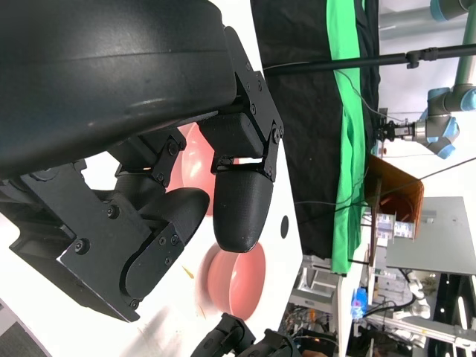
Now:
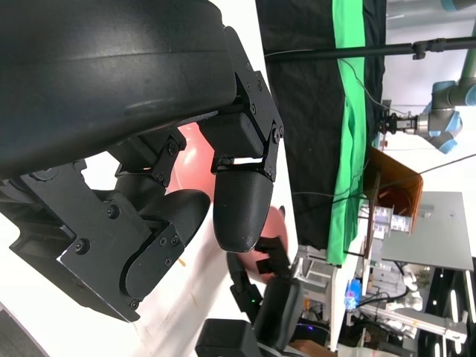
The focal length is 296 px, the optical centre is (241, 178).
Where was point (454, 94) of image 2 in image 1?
[449, 101]
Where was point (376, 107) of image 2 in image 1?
[373, 115]
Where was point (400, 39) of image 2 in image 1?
[393, 49]
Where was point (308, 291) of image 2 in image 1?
[313, 301]
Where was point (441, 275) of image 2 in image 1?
[447, 282]
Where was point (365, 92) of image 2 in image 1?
[362, 101]
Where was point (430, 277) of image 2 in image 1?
[436, 283]
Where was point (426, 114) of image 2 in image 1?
[423, 120]
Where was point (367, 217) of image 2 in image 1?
[369, 225]
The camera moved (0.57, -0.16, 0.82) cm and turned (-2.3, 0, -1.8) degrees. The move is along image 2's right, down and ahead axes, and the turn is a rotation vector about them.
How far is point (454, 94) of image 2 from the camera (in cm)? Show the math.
Match in image 1: (449, 101)
Lens distortion: small
Without the rotation = (449, 101) rotated by (2.3, 0, 1.8) degrees = (454, 95)
Shift in y = 95 - 94 = 1 px, too small to triangulate
Estimated depth: about 99.7 cm
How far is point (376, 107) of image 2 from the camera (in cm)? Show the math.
Match in image 1: (373, 115)
Lens distortion: small
Without the rotation = (373, 115) rotated by (2.3, 0, 1.8) degrees = (376, 107)
Shift in x = 376 - 376 = 0 px, too small to triangulate
Estimated depth: about 115.6 cm
